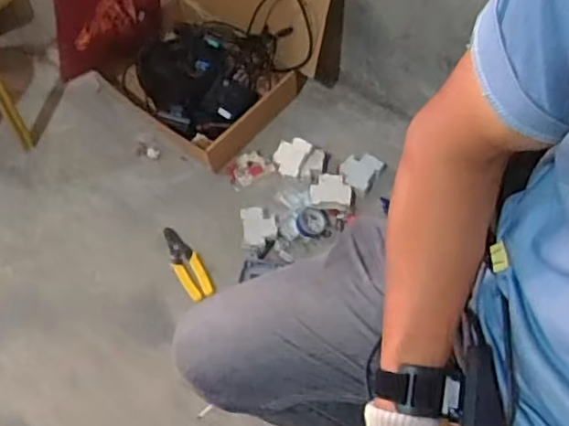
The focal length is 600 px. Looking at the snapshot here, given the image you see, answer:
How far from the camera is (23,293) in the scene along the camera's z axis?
44.86 inches

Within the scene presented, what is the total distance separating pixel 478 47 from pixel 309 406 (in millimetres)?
461

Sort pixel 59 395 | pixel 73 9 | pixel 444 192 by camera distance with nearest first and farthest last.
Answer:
pixel 444 192
pixel 59 395
pixel 73 9

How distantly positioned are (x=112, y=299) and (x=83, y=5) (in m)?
0.578

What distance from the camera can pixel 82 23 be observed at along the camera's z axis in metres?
1.217

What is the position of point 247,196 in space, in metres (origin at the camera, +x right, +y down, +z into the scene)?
(-0.073, -0.033, 1.184)

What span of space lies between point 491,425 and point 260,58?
96.5 cm

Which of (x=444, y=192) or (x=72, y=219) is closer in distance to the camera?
(x=444, y=192)

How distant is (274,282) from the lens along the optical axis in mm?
654

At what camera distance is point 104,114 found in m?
1.335

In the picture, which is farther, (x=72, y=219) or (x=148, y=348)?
(x=72, y=219)

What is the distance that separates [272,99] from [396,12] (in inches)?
11.86

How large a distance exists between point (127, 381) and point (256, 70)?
0.678 metres

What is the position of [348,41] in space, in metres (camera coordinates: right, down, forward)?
(0.121, -0.321, 1.128)

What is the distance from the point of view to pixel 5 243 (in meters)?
1.199

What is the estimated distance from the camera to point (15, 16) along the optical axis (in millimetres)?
1404

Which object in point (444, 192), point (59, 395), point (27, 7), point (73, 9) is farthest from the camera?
point (27, 7)

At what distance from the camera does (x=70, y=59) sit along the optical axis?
124.6 cm

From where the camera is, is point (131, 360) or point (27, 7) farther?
point (27, 7)

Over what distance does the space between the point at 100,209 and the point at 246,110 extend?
14.17 inches

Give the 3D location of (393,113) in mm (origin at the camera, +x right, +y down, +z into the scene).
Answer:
(224, -204, 1237)

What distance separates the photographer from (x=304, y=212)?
3.758 feet

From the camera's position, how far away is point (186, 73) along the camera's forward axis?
135.9cm
